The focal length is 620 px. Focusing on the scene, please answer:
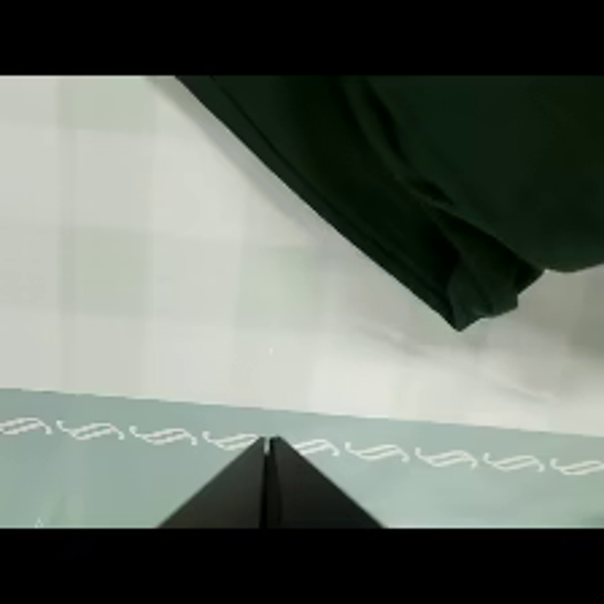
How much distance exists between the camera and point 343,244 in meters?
0.284

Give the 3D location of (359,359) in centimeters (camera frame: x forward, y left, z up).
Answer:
(30.3, -4.8, -1.2)

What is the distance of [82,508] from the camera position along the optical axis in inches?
12.98

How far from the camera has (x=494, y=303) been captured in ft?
0.899

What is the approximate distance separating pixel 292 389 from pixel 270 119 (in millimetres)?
127

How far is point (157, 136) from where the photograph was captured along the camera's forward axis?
0.873 ft

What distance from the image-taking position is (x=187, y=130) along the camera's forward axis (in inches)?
10.45

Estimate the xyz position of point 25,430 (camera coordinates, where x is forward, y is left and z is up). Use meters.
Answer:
(0.312, 0.119, -0.048)

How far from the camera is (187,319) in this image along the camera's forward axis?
29.4 centimetres

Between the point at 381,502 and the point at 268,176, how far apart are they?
0.592 ft

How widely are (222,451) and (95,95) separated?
17.8cm

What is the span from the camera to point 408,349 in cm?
30.1

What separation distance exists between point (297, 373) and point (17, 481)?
0.157m

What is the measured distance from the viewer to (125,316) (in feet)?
0.960

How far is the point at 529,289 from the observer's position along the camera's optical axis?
29.3 cm

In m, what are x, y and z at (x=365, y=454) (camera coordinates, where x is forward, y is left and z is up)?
(0.320, -0.053, -0.062)

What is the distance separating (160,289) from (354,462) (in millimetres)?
134

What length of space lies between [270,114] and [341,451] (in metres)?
0.169
